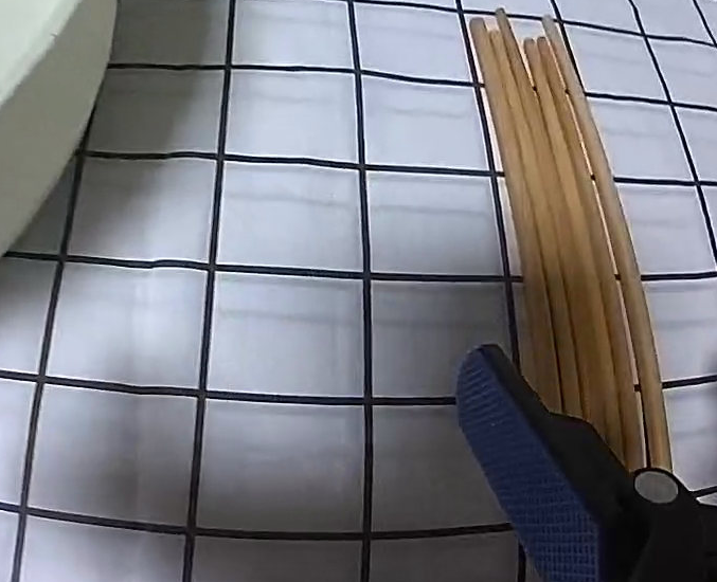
[INFO] distance camera to the surface at (318, 253): 20 cm
[INFO] nearer to lens (the surface at (162, 564) / the surface at (86, 142)): the surface at (162, 564)
[INFO] the surface at (517, 59) minus the surface at (17, 188) depth: 10 cm
[INFO] camera range to the surface at (362, 418): 19 cm
[INFO] depth to the surface at (10, 82): 11 cm
